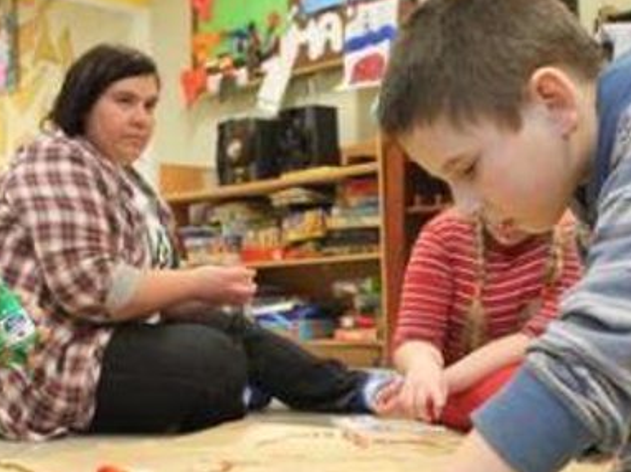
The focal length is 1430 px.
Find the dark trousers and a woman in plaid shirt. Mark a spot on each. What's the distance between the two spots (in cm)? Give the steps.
Dark trousers: pixel (210, 373), depth ~ 337.0 cm
Woman in plaid shirt: pixel (119, 286), depth ~ 323.0 cm
Difference across the image ~ 27.8 cm
Depth difference = 337.0 - 323.0 = 14.0 cm
Distance = sqrt(difference across the image**2 + depth difference**2) = sqrt(27.8**2 + 14.0**2) = 31.1 cm
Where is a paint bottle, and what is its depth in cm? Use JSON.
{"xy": [5, 322], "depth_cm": 215.0}
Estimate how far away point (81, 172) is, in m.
3.281
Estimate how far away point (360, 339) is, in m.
5.439
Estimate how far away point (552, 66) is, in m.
1.812
